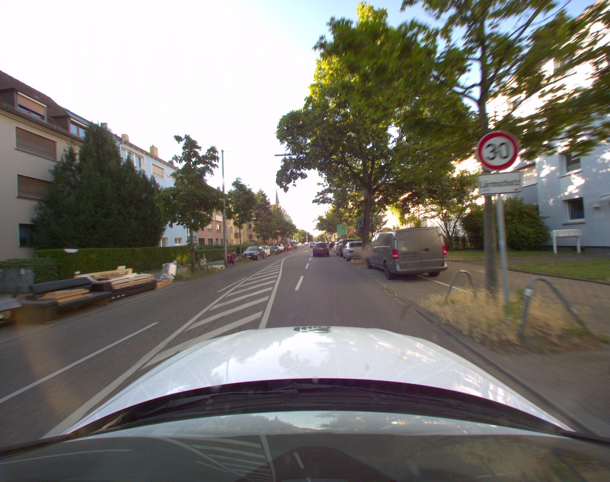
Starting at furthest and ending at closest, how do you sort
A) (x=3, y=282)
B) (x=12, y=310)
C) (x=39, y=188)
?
(x=39, y=188), (x=3, y=282), (x=12, y=310)

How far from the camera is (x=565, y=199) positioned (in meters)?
13.4

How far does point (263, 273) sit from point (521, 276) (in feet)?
34.4

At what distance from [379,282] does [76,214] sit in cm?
1801

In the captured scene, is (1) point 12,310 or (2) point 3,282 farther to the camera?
(2) point 3,282

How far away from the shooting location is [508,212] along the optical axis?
579 inches

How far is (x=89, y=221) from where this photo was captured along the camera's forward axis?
1403 centimetres

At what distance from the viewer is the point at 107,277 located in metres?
7.63

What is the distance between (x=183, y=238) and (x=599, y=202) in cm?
3733

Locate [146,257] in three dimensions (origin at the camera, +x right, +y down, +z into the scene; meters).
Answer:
(-10.83, 1.19, 15.15)

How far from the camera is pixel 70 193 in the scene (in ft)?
50.3

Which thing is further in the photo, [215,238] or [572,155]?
[215,238]

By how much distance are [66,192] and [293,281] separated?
17.5 meters

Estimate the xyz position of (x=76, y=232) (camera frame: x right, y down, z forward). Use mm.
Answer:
(-14211, -443, 13907)

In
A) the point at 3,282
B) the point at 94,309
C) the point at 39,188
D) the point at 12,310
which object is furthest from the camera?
the point at 39,188

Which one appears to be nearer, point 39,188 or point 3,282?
point 3,282

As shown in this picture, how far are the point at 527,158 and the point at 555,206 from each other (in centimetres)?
1426

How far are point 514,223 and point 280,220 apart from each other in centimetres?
3573

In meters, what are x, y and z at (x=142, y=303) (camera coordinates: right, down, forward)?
(-5.24, 1.98, 7.19)

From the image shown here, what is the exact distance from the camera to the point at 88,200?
14.4 m

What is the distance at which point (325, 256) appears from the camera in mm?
23069

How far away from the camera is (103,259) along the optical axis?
39.7 feet

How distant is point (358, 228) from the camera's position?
33041 mm
